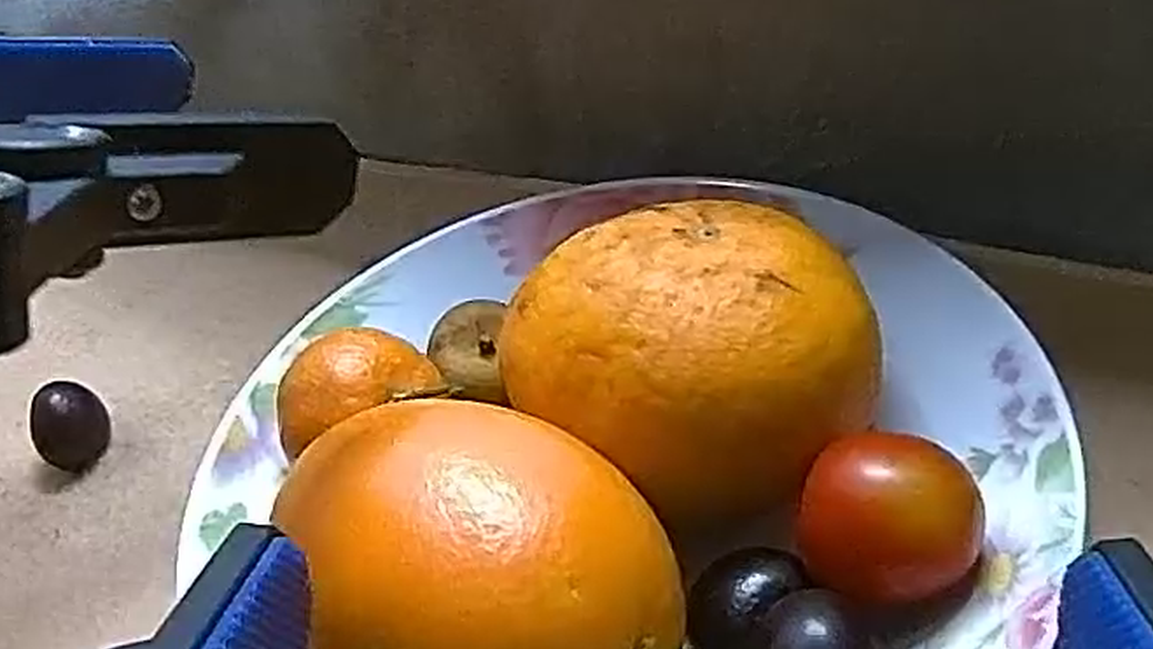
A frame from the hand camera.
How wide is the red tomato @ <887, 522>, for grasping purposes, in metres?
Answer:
roughly 0.032 metres
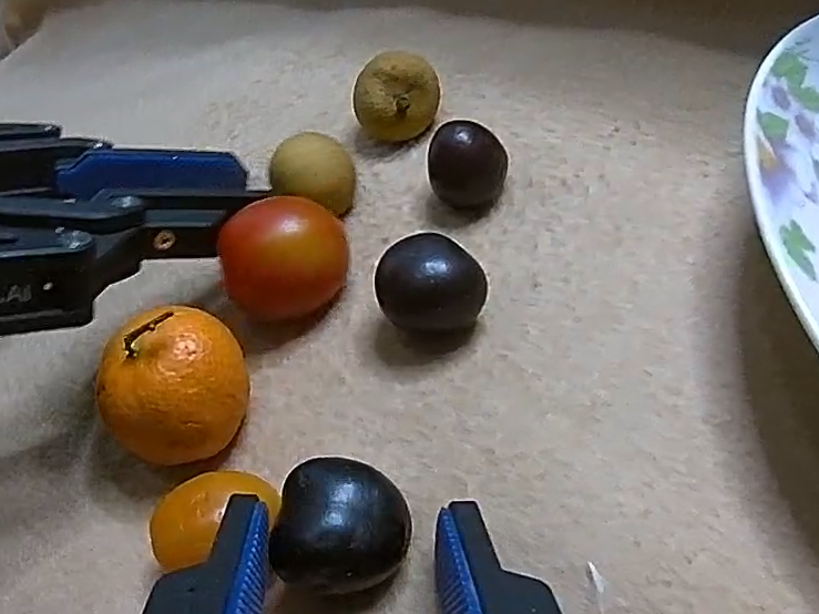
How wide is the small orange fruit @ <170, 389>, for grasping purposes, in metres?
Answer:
roughly 0.036 metres
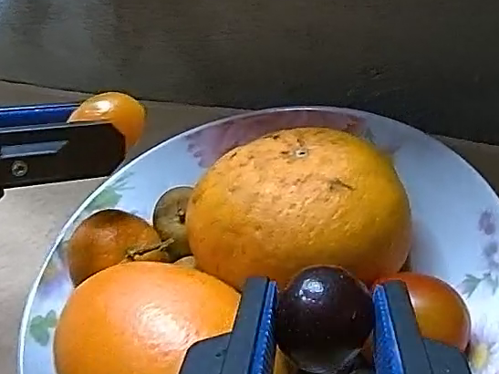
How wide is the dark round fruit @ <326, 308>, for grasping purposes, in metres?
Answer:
roughly 0.022 metres
